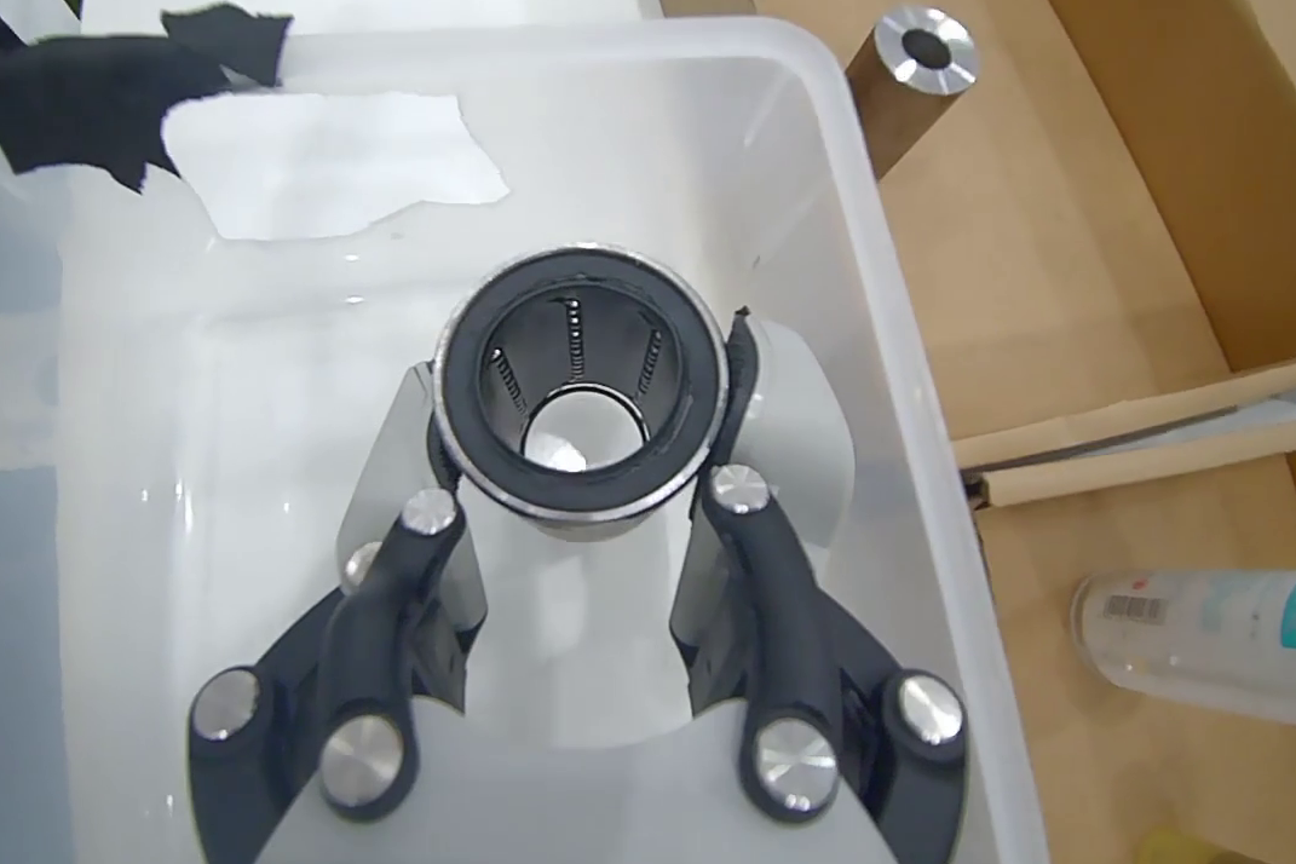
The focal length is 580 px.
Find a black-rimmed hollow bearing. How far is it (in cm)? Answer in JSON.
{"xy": [582, 269], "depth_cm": 11.1}
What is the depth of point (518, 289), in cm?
11.0
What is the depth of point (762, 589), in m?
0.075
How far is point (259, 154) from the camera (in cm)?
13.1
